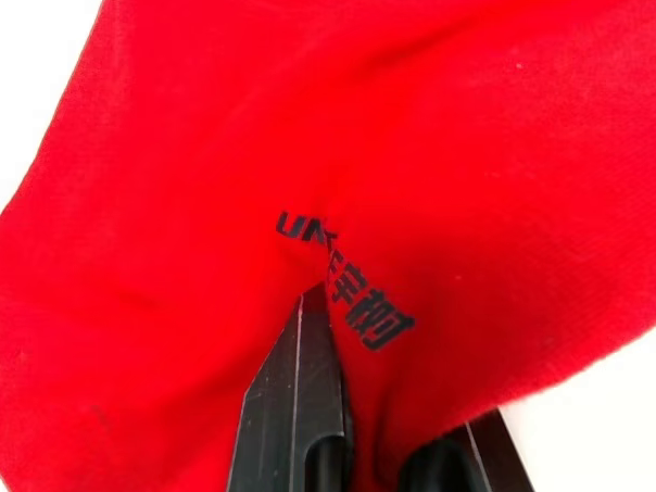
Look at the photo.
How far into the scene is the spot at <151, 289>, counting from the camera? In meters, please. 0.106m
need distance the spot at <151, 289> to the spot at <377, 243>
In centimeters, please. 6.7cm
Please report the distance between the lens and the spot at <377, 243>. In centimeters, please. 6.6cm
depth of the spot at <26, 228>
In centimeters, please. 11.4cm
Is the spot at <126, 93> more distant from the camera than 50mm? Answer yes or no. yes
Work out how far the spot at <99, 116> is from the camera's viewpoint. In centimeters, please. 10.7cm
